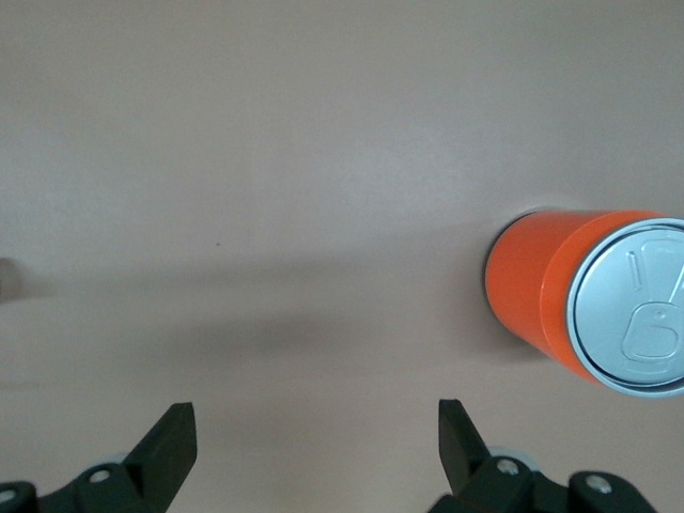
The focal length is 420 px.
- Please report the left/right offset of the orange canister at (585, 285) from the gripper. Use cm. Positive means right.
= 23.0
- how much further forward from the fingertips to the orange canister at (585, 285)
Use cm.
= 20.8
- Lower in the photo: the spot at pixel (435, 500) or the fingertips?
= the spot at pixel (435, 500)
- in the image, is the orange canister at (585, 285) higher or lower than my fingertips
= higher
